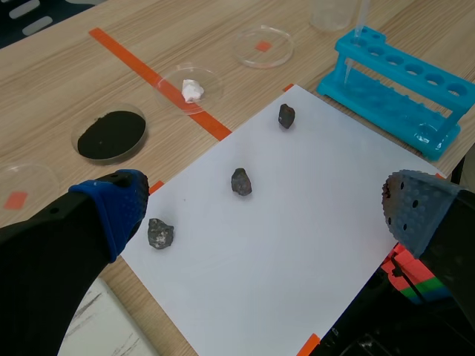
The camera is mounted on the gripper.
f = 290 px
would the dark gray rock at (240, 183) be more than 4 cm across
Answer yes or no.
No.
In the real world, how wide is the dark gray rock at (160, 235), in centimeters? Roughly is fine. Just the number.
2
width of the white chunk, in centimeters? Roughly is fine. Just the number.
3
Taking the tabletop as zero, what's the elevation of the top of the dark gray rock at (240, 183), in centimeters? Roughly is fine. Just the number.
2
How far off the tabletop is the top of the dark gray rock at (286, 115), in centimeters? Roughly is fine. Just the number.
2
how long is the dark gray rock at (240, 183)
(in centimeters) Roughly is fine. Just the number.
3
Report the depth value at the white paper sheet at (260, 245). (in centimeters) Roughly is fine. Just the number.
28
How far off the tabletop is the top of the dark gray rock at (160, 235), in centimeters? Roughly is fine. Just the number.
2
